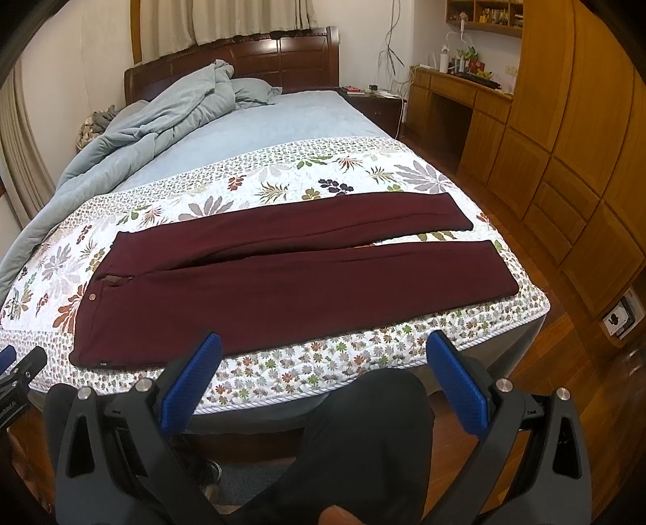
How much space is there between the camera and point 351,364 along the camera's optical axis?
1.045ft

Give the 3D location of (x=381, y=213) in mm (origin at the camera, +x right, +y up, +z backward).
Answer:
(126, 113, -510)

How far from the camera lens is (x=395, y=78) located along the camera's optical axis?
179.6cm

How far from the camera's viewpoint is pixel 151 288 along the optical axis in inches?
15.82

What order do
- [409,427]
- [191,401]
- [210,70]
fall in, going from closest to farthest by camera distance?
[191,401], [409,427], [210,70]

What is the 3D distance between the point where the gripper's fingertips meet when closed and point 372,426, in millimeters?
191

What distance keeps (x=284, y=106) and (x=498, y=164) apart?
4.831 feet

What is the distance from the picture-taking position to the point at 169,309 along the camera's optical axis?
0.378 meters

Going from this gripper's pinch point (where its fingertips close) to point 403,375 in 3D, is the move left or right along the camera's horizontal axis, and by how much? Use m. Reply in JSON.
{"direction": "right", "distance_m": 0.109}

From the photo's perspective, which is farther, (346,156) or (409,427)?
(346,156)

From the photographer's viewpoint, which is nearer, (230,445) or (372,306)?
(372,306)

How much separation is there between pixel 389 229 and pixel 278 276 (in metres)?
0.232

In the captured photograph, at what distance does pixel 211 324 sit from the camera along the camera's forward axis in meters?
0.359

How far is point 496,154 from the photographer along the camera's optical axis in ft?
4.125

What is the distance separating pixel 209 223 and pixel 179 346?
291 millimetres

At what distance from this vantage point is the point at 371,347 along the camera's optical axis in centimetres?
33.1

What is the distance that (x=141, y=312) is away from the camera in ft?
1.220

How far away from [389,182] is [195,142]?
97.3 centimetres

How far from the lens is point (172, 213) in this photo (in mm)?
614

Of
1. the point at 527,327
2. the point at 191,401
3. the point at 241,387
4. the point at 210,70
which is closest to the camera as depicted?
the point at 191,401

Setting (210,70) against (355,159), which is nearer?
(355,159)

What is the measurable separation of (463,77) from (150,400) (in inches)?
93.63

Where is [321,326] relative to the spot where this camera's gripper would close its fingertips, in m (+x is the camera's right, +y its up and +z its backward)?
(-0.004, -0.049, -0.217)

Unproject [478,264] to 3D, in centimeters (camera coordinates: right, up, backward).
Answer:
(30.1, 0.4, -41.2)

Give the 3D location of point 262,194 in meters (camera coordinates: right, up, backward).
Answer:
(-0.157, 0.187, -0.609)

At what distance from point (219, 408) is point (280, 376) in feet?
0.345

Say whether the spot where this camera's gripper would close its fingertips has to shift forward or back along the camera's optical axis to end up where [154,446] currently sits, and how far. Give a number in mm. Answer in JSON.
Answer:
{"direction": "back", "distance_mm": 87}
